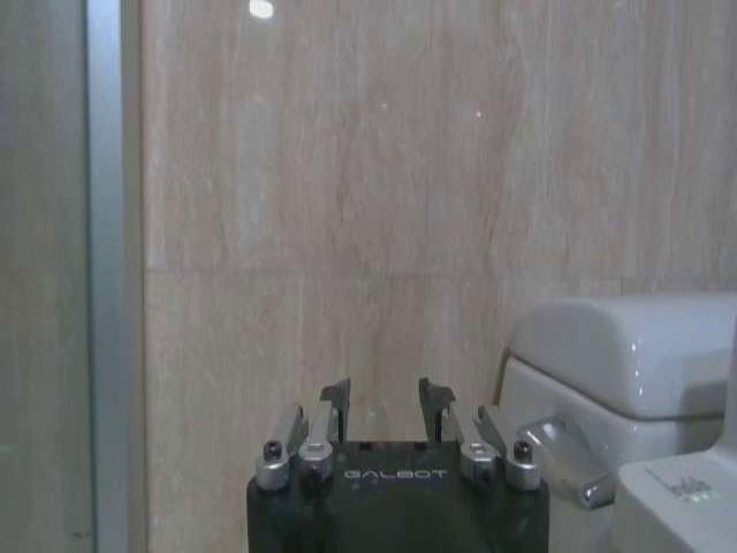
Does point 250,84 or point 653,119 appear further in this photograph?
point 653,119

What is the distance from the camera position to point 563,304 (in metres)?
0.360

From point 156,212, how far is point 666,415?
447mm

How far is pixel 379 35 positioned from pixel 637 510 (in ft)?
1.261

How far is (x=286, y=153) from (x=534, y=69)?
0.312 m

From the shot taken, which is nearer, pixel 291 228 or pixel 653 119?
pixel 291 228

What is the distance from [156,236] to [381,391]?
0.254 m

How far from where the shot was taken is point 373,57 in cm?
40.2

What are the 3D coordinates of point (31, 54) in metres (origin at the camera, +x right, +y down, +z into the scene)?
(-0.270, -0.136, 0.294)

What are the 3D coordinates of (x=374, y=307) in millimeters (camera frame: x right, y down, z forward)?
(2, 19, 406)

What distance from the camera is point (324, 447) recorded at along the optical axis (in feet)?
0.448

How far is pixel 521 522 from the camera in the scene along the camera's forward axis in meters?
0.118

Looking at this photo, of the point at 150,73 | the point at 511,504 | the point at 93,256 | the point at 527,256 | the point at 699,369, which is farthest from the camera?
the point at 527,256

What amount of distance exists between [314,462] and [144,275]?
0.969 ft

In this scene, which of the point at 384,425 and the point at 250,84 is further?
the point at 384,425

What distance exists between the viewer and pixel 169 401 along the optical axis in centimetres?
35.5

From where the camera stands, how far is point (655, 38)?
0.506 metres

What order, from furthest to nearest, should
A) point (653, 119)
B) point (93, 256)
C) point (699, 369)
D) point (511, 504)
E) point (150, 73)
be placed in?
point (653, 119)
point (150, 73)
point (93, 256)
point (699, 369)
point (511, 504)

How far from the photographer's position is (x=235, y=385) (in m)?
0.369

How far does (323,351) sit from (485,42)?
327 mm

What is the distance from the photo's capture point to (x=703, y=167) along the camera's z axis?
541 mm

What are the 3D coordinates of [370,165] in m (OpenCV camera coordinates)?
(-0.003, -0.095, 0.402)

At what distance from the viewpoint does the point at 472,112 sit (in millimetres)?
433
